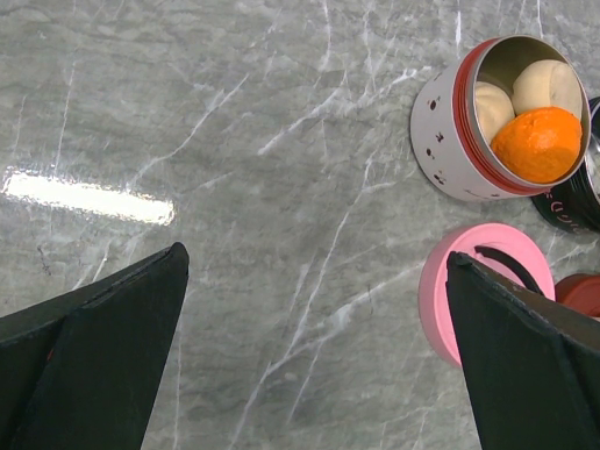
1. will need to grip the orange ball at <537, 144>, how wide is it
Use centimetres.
5.2 cm
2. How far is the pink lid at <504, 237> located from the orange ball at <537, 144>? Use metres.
0.099 m
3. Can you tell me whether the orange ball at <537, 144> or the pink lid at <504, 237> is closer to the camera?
the orange ball
